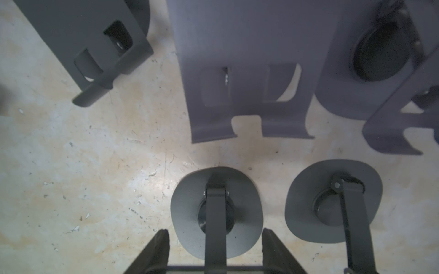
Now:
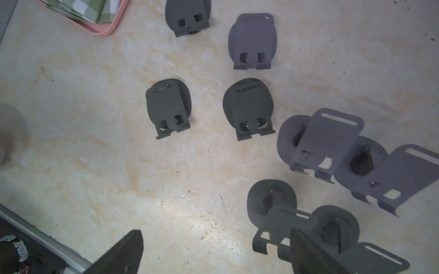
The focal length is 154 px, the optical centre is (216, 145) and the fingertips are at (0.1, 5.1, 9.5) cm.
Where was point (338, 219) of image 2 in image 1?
[339, 185]
